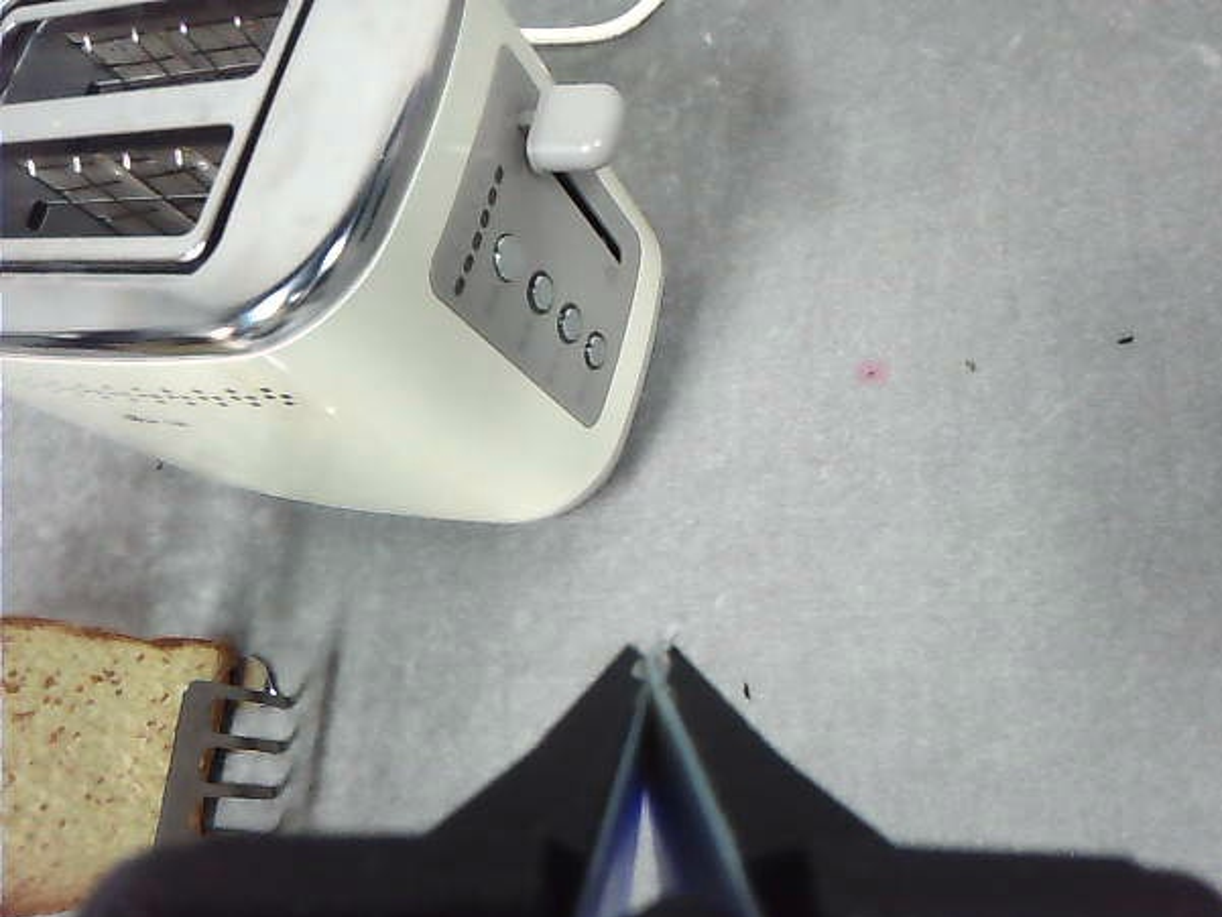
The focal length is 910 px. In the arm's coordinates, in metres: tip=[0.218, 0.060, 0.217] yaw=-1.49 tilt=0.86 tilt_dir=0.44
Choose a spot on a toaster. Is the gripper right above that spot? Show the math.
Toaster: pixel (332, 259)
Spot straight below the gripper: (888, 793)
Gap right in the image ≈ -0.097 m
Gap up in the image ≈ 0.112 m
Image right, in the arm's axes = (cos(yaw), sin(yaw)) = (cos(-1.49), sin(-1.49)) = (0.081, -0.997)
Image up, in the arm's axes = (-sin(yaw), cos(yaw)) = (0.997, 0.081)
Move = gap right · image right + gap up · image up = -0.097 · (0.081, -0.997) + 0.112 · (0.997, 0.081) = (0.104, 0.106) m
New position = tip + move = (0.218, 0.060) + (0.104, 0.106) = (0.322, 0.166) m
Length of the move = √(0.104² + 0.106²) = 0.148 m
Lined up (within 0.02 m)? 0.148 ≥ 0.02, so no
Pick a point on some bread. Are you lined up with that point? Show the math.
Bread: pixel (92, 696)
Spot straight below the gripper: (888, 793)
Gap right in the image ≈ -0.301 m
Gap up in the image ≈ 0.038 m
Image right, in the arm's axes = (cos(yaw), sin(yaw)) = (cos(-1.49), sin(-1.49)) = (0.081, -0.997)
Image up, in the arm's axes = (-sin(yaw), cos(yaw)) = (0.997, 0.081)
Move = gap right · image right + gap up · image up = -0.301 · (0.081, -0.997) + 0.038 · (0.997, 0.081) = (0.014, 0.303) m
New position = tip + move = (0.218, 0.060) + (0.014, 0.303) = (0.232, 0.363) m
Length of the move = √(0.014² + 0.303²) = 0.303 m
Lined up (within 0.02 m)? 0.303 ≥ 0.02, so no
